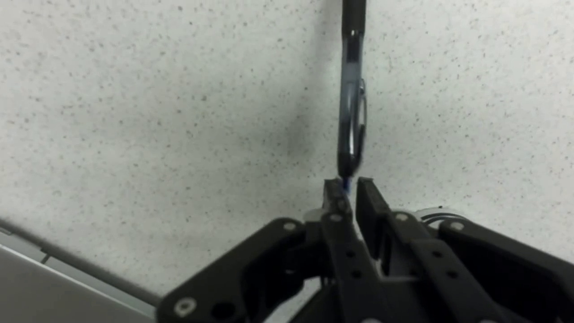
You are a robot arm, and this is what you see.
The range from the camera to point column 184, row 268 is 9.5in.
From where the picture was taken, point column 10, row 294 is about 8.4in away.
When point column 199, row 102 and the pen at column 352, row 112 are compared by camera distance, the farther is point column 199, row 102.
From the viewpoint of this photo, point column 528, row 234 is 10.3in away.
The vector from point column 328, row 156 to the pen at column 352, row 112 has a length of 2.2in.
